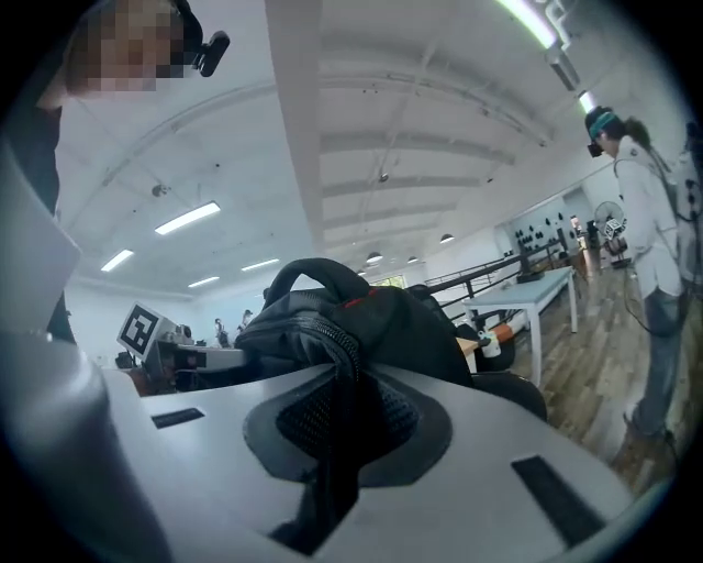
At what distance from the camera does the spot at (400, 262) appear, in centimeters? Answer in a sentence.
The spot at (400, 262) has a depth from the camera of 737.0 cm.
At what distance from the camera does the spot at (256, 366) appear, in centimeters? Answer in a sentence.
The spot at (256, 366) has a depth from the camera of 19.1 cm.
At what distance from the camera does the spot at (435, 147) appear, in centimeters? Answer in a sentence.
The spot at (435, 147) has a depth from the camera of 265.0 cm.
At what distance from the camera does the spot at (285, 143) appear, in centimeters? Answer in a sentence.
The spot at (285, 143) has a depth from the camera of 209.3 cm.
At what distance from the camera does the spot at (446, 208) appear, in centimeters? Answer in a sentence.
The spot at (446, 208) has a depth from the camera of 577.5 cm.
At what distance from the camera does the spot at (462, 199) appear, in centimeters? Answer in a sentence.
The spot at (462, 199) has a depth from the camera of 540.2 cm.
